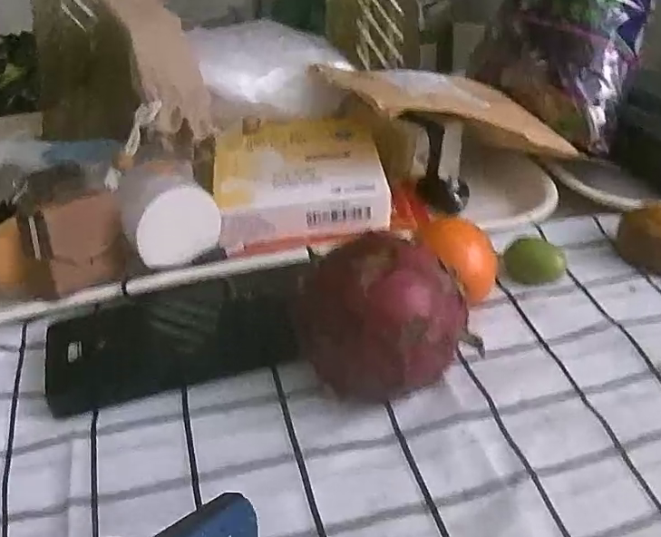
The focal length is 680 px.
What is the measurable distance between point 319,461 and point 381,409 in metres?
0.041

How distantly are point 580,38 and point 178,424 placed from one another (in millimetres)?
378

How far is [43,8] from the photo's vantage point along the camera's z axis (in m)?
0.456

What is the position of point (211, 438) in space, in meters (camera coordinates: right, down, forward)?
(-0.056, 0.075, 0.297)

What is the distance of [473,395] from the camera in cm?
31.2

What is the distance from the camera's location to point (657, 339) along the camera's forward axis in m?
0.338

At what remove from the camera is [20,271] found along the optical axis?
36.6 centimetres

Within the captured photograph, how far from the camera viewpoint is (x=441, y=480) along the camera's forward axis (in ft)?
0.891

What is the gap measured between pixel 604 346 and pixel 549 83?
22.6 cm

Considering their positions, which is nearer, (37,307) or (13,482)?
(13,482)

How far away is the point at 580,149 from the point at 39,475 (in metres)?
0.410

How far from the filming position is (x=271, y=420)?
1.004ft

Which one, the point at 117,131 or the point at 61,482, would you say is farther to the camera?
the point at 117,131

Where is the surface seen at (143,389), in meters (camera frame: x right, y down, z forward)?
(-0.093, 0.057, 0.320)

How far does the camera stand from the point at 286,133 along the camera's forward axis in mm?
467

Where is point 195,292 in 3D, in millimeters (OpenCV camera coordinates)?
(-75, 12, 368)

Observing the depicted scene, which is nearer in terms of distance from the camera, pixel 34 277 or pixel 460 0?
pixel 34 277

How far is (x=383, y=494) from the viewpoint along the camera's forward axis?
26.8 cm

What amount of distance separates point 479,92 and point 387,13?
0.343 feet

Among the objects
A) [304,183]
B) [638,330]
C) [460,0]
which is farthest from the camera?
[460,0]

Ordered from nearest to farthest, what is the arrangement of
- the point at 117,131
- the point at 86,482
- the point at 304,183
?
the point at 86,482, the point at 304,183, the point at 117,131

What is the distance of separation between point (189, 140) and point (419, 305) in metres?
0.207

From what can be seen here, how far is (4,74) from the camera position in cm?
63.6
